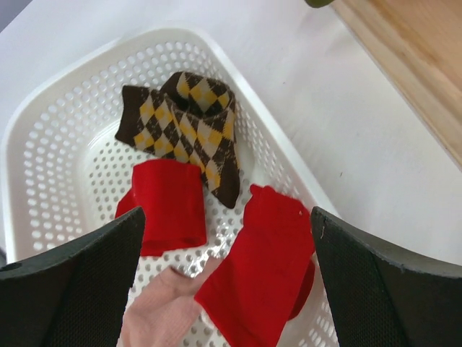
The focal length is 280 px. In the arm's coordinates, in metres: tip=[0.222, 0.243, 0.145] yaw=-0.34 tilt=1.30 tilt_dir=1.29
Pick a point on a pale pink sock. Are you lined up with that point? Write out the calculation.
Pale pink sock: pixel (161, 316)
Spot straight below the gripper: (252, 244)
Gap right in the image ~ -0.081 m
Gap up in the image ~ -0.054 m
Image right, in the arm's axes = (cos(yaw), sin(yaw)) = (cos(-0.34), sin(-0.34)) = (0.943, -0.333)
Image up, in the arm's axes = (-sin(yaw), cos(yaw)) = (0.333, 0.943)
Move = gap right * image right + gap up * image up = -0.081 * (0.943, -0.333) + (-0.054) * (0.333, 0.943) = (-0.094, -0.024) m
New position = tip + move = (0.222, 0.243) + (-0.094, -0.024) = (0.128, 0.219) m
Length of the move = sqrt((-0.094)**2 + (-0.024)**2) = 0.097 m
Lined up (within 0.02 m)? 0.097 >= 0.02, so no
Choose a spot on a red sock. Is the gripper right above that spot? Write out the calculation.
Red sock: pixel (166, 184)
Spot straight below the gripper: (252, 244)
Gap right in the image ~ -0.076 m
Gap up in the image ~ 0.057 m
Image right, in the arm's axes = (cos(yaw), sin(yaw)) = (cos(-0.34), sin(-0.34)) = (0.943, -0.333)
Image up, in the arm's axes = (-sin(yaw), cos(yaw)) = (0.333, 0.943)
Move = gap right * image right + gap up * image up = -0.076 * (0.943, -0.333) + 0.057 * (0.333, 0.943) = (-0.053, 0.079) m
New position = tip + move = (0.222, 0.243) + (-0.053, 0.079) = (0.169, 0.322) m
Length of the move = sqrt((-0.053)**2 + 0.079**2) = 0.095 m
Lined up (within 0.02 m)? 0.095 >= 0.02, so no
